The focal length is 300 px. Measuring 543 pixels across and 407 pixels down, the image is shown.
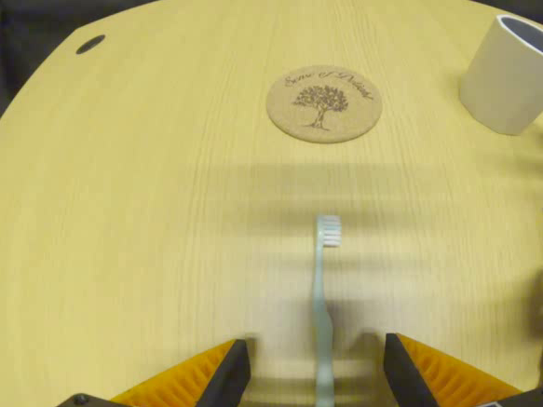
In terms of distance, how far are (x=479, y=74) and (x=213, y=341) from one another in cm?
30.5

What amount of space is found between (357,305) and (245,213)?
3.86 inches

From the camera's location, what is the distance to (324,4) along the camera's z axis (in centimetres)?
32.8

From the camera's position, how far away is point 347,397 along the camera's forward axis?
14.1 cm

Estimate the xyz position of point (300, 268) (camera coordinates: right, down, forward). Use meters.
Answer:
(0.017, 0.045, 0.178)

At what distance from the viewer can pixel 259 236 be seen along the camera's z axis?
18.9cm

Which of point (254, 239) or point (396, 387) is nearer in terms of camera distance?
point (396, 387)

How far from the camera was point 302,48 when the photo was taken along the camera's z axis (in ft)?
0.90

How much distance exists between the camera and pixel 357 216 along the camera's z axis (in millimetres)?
188

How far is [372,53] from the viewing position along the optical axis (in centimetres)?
26.3

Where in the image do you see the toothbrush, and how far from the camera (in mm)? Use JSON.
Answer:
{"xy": [324, 335], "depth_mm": 156}

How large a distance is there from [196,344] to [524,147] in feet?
1.07

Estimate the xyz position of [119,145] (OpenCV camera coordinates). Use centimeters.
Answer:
(-13.8, -6.0, 24.0)

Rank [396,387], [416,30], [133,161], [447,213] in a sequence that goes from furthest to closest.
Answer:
[416,30], [133,161], [447,213], [396,387]

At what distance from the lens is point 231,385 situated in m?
0.11

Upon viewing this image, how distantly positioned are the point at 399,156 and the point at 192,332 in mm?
200

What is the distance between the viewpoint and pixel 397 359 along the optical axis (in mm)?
114
